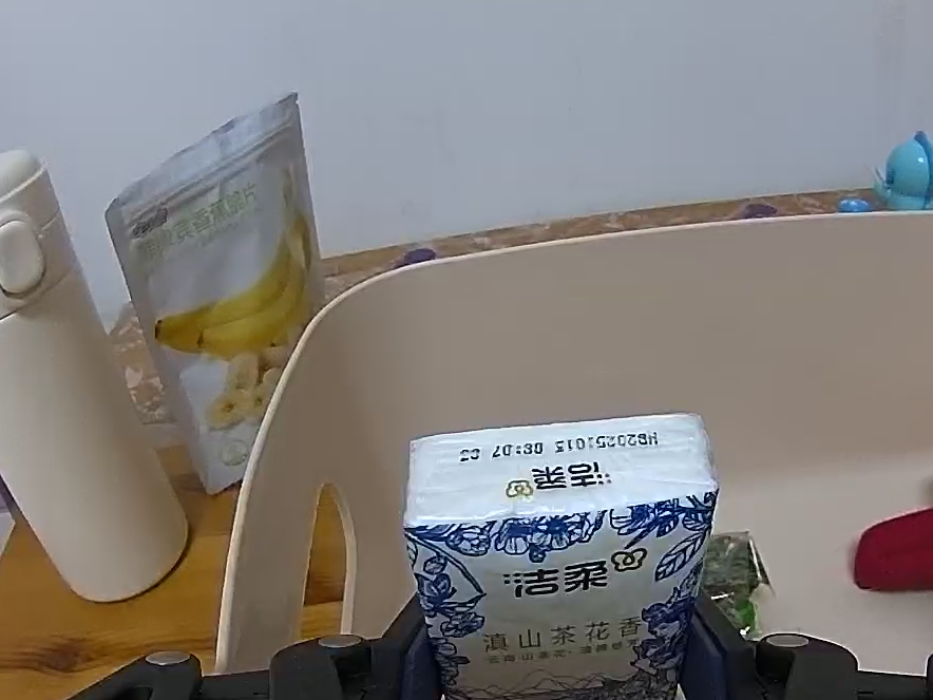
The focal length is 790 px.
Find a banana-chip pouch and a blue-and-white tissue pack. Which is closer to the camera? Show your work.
Banana-chip pouch: pixel (230, 284), depth ≈ 31.5 cm
Blue-and-white tissue pack: pixel (564, 561), depth ≈ 11.3 cm
Compare the depths: 11.3 < 31.5
Closer: blue-and-white tissue pack
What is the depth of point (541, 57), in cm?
49.7
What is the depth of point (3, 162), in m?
0.21
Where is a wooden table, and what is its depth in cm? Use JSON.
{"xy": [39, 622], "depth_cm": 28.4}
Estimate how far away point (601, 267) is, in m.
0.26
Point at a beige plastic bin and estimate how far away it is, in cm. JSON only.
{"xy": [672, 284], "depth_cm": 26.2}
